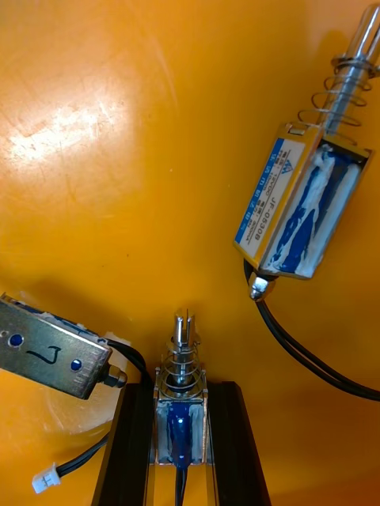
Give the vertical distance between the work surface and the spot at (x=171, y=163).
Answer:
0.0 centimetres
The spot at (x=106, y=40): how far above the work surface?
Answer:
0.0 centimetres
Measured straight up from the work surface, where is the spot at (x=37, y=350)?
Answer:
1.6 centimetres
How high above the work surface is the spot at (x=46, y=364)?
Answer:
1.6 centimetres
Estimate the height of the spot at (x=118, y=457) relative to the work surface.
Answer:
2.8 centimetres
